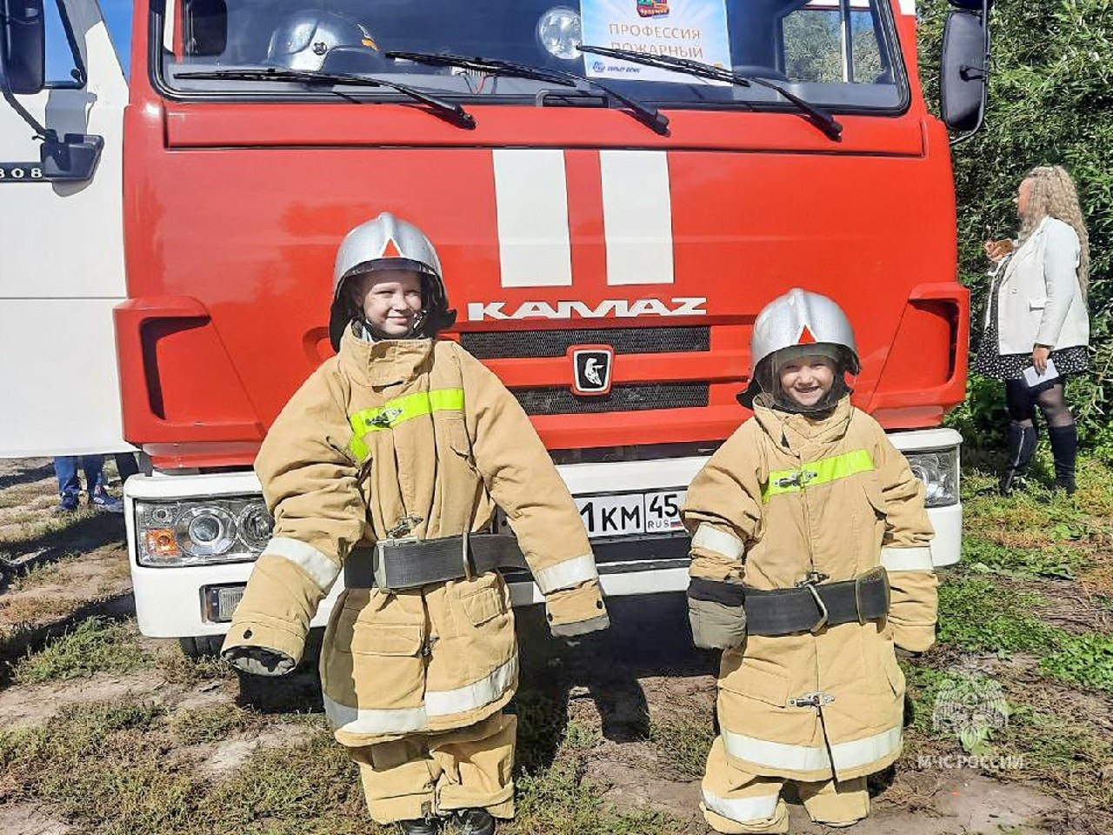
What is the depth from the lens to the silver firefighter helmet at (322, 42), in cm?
309.6
